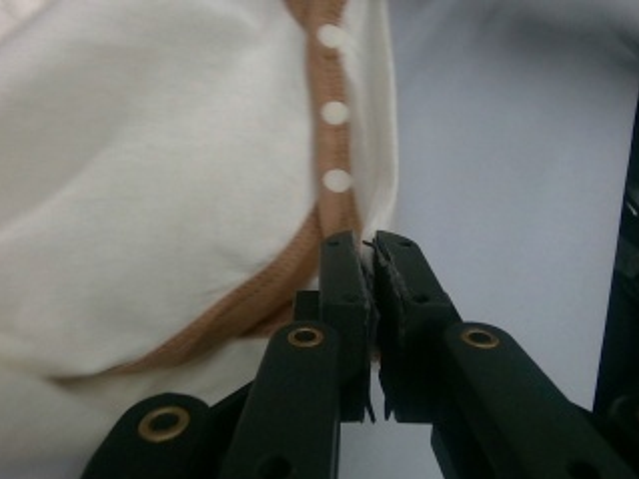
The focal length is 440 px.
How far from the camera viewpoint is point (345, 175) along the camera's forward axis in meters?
0.160

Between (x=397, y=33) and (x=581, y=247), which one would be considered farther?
(x=397, y=33)

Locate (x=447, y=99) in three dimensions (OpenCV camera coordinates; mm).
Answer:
(63, -69, 212)

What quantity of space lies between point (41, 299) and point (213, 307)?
0.041 metres

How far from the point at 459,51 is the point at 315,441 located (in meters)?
0.235

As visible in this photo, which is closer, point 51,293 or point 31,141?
point 51,293

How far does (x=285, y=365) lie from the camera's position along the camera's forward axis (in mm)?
64

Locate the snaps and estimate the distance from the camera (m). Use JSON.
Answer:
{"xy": [333, 113], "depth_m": 0.167}

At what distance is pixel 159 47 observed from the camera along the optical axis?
0.520ft

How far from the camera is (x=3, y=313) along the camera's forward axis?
100mm

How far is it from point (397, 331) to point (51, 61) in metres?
0.135

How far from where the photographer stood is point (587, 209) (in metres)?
0.201

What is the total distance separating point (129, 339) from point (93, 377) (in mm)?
11

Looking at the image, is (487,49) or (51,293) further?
(487,49)

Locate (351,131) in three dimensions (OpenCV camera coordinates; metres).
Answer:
(0.012, -0.041, 0.165)

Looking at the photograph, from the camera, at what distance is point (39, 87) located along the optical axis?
0.133 m

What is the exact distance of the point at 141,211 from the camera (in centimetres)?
13.0

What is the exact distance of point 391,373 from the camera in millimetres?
82
